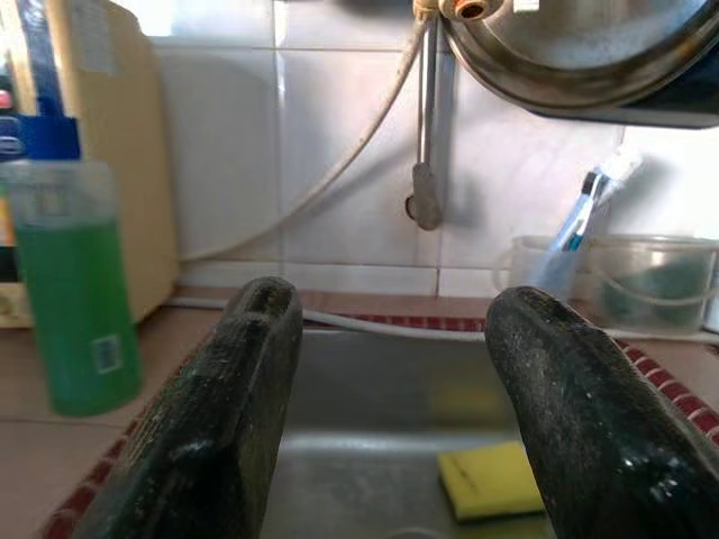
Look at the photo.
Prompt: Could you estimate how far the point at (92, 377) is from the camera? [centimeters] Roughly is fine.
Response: about 30 centimeters

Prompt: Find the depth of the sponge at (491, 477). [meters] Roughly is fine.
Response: about 0.44 meters

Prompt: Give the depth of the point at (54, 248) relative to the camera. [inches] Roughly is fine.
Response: about 11 inches

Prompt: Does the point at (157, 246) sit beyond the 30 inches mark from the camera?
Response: no

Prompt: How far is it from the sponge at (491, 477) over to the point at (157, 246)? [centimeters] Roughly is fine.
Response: about 41 centimeters

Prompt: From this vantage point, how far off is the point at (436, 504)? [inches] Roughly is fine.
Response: about 17 inches

